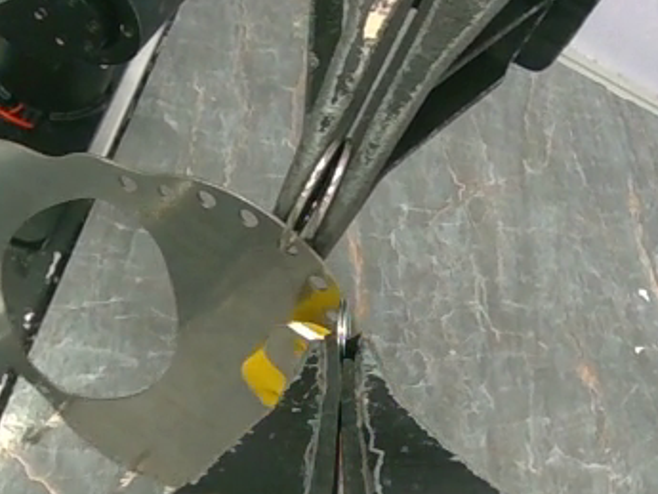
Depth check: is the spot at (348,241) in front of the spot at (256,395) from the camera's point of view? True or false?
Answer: False
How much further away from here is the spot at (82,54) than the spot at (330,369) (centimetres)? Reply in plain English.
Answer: The spot at (82,54) sits deeper in the scene than the spot at (330,369), by 25 cm.
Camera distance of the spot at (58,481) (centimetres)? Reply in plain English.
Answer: The range from the camera to the spot at (58,481) is 38 cm.
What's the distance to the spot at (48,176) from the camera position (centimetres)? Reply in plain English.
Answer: The photo places the spot at (48,176) at a depth of 17 cm.
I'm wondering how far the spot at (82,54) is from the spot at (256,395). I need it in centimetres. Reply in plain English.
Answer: The distance of the spot at (256,395) from the spot at (82,54) is about 25 cm.
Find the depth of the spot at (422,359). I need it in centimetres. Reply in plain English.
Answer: The range from the camera to the spot at (422,359) is 49 cm.
